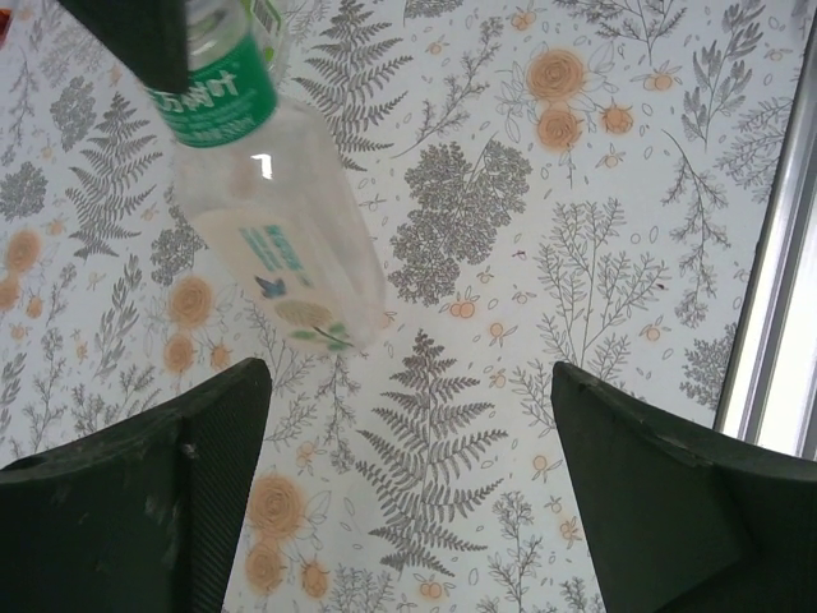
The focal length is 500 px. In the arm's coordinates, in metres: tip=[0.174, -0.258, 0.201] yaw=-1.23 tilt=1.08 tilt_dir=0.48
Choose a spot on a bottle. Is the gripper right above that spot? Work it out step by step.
Bottle: at (281, 243)
Spot straight below the gripper: (486, 388)
Error right in the image ≈ -0.057 m
Error up in the image ≈ 0.051 m
Image right, in the arm's axes = (cos(yaw), sin(yaw)) = (cos(-1.23), sin(-1.23)) = (0.334, -0.942)
Image up, in the arm's axes = (-sin(yaw), cos(yaw)) = (0.942, 0.334)
Move = error right · image right + error up · image up = -0.057 · (0.334, -0.942) + 0.051 · (0.942, 0.334) = (0.029, 0.071) m
Goal = tip + move = (0.174, -0.258) + (0.029, 0.071) = (0.203, -0.187) m
Distance to move = √(0.029² + 0.071²) = 0.077 m
Lined up (within 0.02 m)? 0.077 ≥ 0.02, so no
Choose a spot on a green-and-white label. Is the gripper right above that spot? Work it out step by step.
Green-and-white label: at (218, 102)
Spot straight below the gripper: (486, 388)
Error right in the image ≈ -0.056 m
Error up in the image ≈ 0.084 m
Image right, in the arm's axes = (cos(yaw), sin(yaw)) = (cos(-1.23), sin(-1.23)) = (0.334, -0.942)
Image up, in the arm's axes = (-sin(yaw), cos(yaw)) = (0.942, 0.334)
Move = error right · image right + error up · image up = -0.056 · (0.334, -0.942) + 0.084 · (0.942, 0.334) = (0.060, 0.081) m
Goal = tip + move = (0.174, -0.258) + (0.060, 0.081) = (0.234, -0.177) m
Distance to move = √(0.060² + 0.081²) = 0.101 m
Lined up (within 0.02 m)? 0.101 ≥ 0.02, so no
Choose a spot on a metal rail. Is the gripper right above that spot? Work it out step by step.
Metal rail: at (766, 256)
Spot straight below the gripper: (486, 388)
Error right in the image ≈ 0.172 m
Error up in the image ≈ 0.078 m
Image right, in the arm's axes = (cos(yaw), sin(yaw)) = (cos(-1.23), sin(-1.23)) = (0.334, -0.942)
Image up, in the arm's axes = (-sin(yaw), cos(yaw)) = (0.942, 0.334)
Move = error right · image right + error up · image up = 0.172 · (0.334, -0.942) + 0.078 · (0.942, 0.334) = (0.131, -0.136) m
Goal = tip + move = (0.174, -0.258) + (0.131, -0.136) = (0.305, -0.394) m
Distance to move = √(0.131² + (-0.136)²) = 0.189 m
Lined up (within 0.02 m)? 0.189 ≥ 0.02, so no
